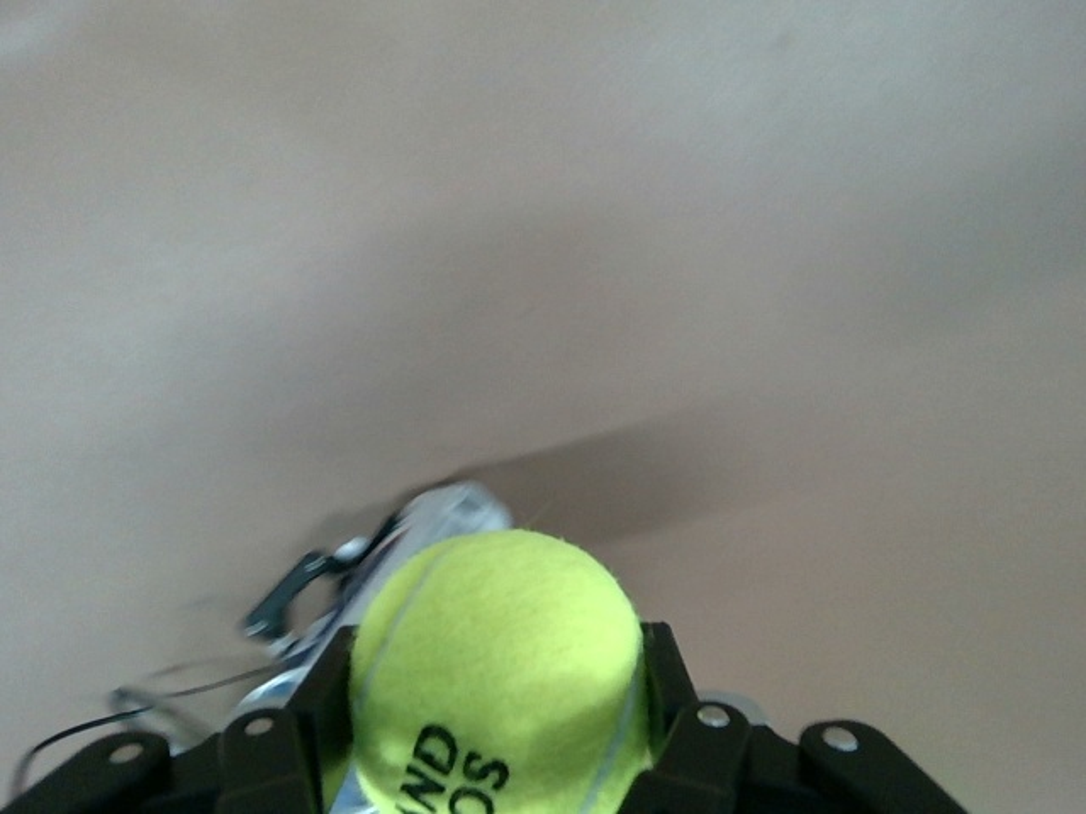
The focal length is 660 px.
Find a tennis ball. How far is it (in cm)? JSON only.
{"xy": [499, 702], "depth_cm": 11.9}
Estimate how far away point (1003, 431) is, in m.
0.405
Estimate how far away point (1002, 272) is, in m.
0.371
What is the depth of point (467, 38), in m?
0.351
